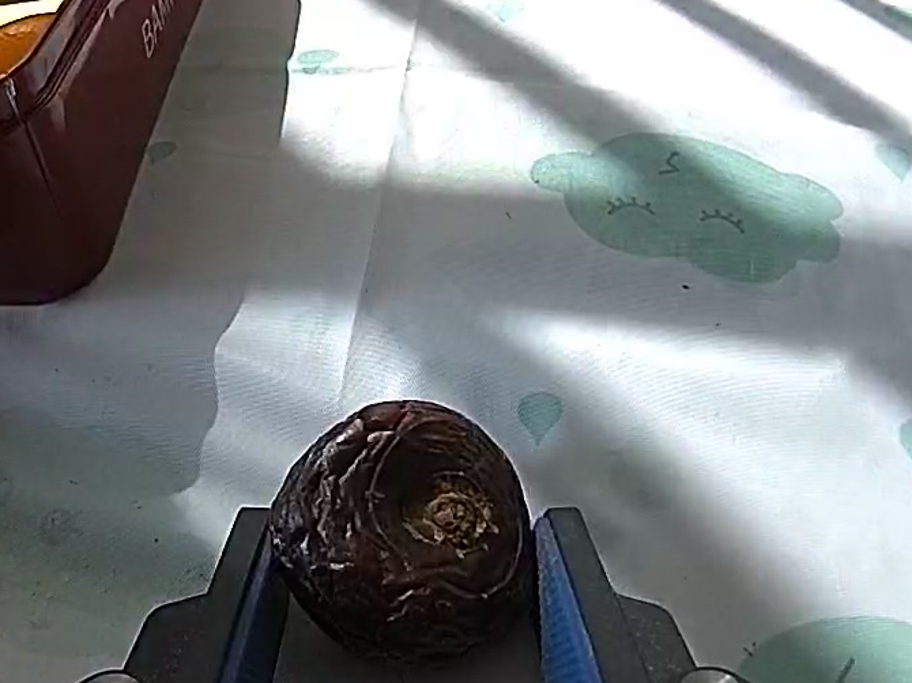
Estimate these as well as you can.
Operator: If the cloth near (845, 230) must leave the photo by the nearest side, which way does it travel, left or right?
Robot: right
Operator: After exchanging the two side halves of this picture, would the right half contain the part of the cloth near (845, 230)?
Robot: no
